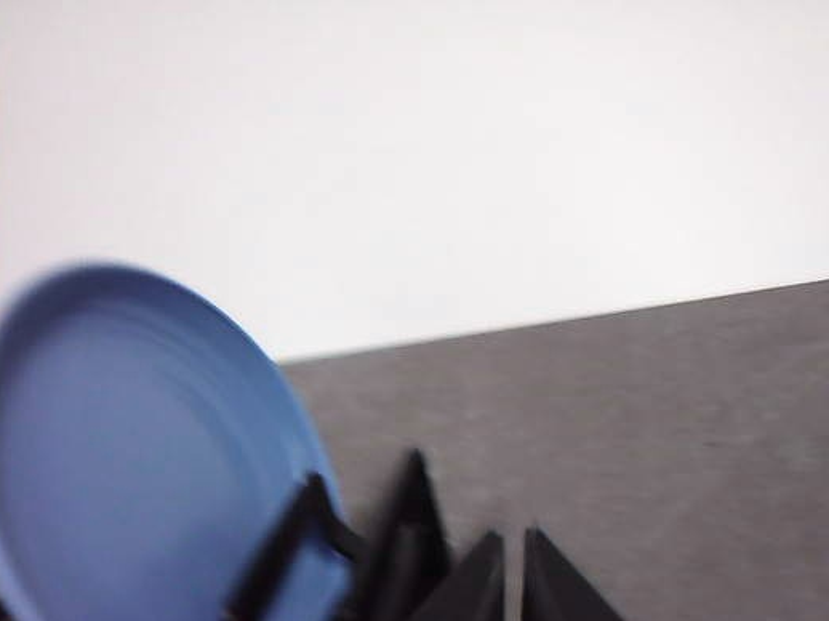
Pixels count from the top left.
Question for the scene: gripper goes 23 cm ahead in its facing direction — is the blue plate at <130, 480> still beyond it? (Y/N)
=> N
left/right distance from the fingertips to the blue plate at <130, 480>
In centimetres, please. A rough figure will do. Tell me briefly.
=> 16 cm left, approximately.
